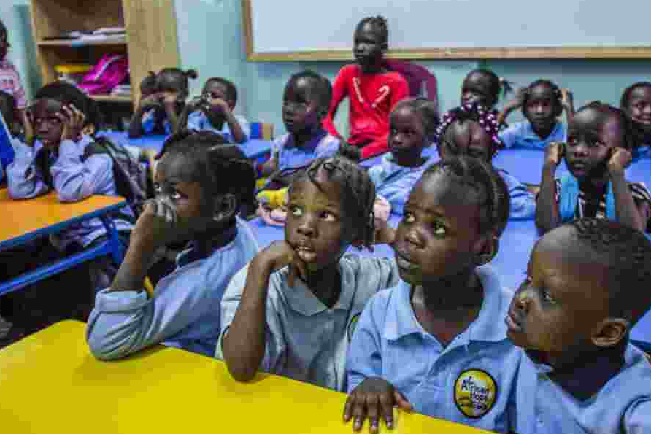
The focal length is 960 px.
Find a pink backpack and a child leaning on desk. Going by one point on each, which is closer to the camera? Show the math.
Pink backpack: pixel (106, 74), depth ≈ 482.1 cm
Child leaning on desk: pixel (439, 310), depth ≈ 156.1 cm
Comparison: 156.1 < 482.1
Closer: child leaning on desk
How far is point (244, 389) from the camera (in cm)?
145.7
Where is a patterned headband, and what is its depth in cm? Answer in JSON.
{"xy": [470, 115], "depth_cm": 272.9}
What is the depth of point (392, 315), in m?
1.549
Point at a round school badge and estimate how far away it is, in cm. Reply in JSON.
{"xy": [475, 393], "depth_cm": 151.1}
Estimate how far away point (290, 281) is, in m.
1.607
